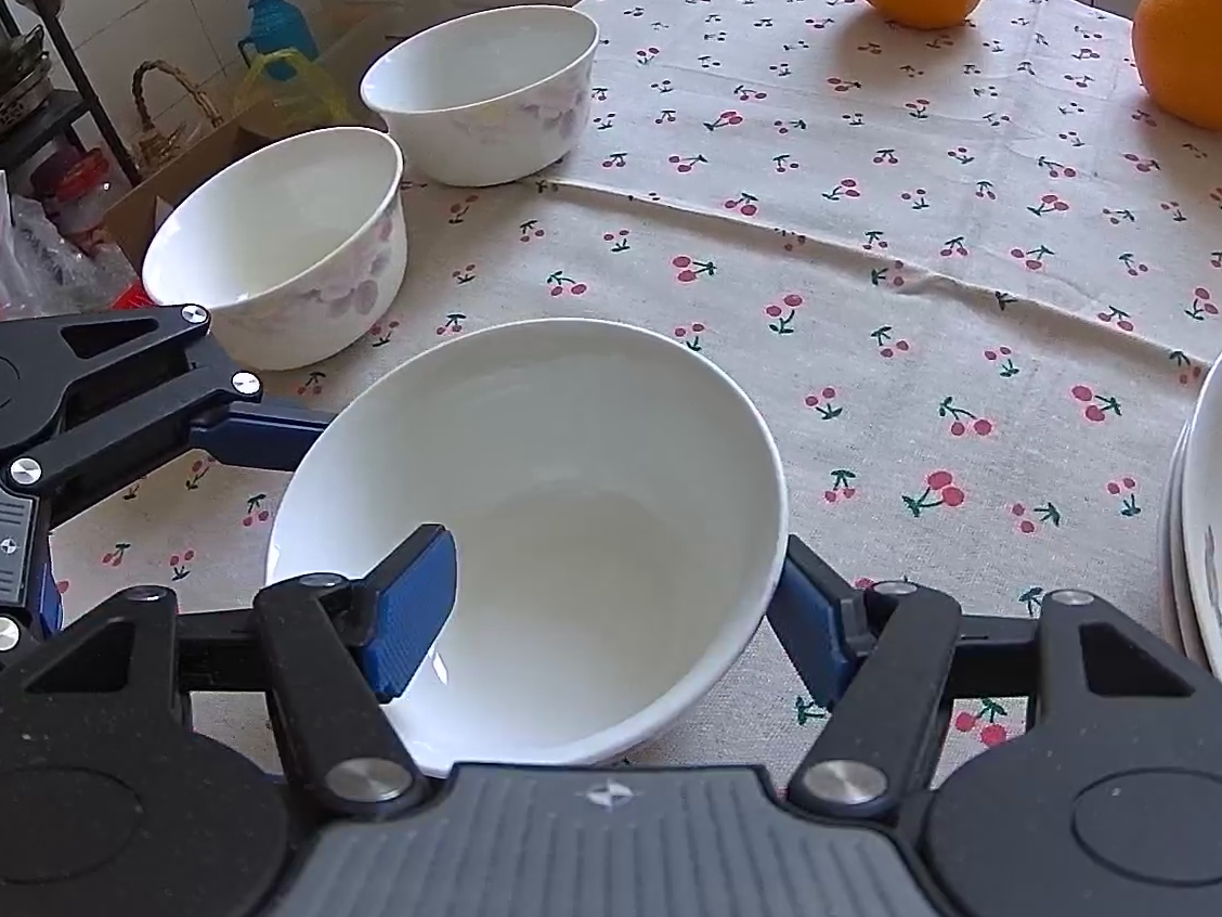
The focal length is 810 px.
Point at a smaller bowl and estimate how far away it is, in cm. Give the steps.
Position in the image: (488, 117)
Opposite edges: (388, 126), (590, 71)
Apparent span = √((590 − 388)² + (126 − 71)²) = 209 px
Real span ≈ 8.6 cm
Depth = focal length × real span / apparent span = 810 × 8.6 / 209 = 33.3 cm
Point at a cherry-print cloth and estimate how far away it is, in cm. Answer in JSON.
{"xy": [970, 274], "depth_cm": 27.0}
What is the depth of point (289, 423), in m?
0.18
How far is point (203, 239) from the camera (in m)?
0.31
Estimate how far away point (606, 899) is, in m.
0.04
